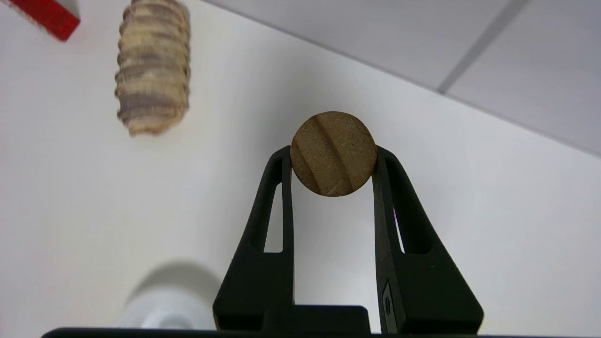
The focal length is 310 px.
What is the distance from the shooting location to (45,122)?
0.338m

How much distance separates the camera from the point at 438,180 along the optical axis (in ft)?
0.991

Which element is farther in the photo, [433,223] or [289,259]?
[433,223]

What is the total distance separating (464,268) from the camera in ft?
0.936

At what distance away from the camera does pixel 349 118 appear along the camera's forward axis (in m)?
0.118

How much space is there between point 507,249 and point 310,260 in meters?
0.188

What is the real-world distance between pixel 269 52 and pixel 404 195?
0.285 m

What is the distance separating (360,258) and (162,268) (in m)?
0.195

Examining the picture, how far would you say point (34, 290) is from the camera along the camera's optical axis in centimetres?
30.4

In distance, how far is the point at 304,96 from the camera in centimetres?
32.7

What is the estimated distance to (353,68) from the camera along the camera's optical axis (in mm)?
330

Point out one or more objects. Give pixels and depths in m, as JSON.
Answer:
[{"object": "cork", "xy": [333, 153], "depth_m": 0.116}]

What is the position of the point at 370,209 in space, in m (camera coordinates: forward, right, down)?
(0.301, 0.066, 0.038)

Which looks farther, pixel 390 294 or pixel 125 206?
pixel 125 206

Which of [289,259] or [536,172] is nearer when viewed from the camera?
[289,259]

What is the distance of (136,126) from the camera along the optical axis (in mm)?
298

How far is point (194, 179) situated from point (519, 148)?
332 millimetres

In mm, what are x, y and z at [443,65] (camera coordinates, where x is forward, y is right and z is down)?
(278, 129, -96)
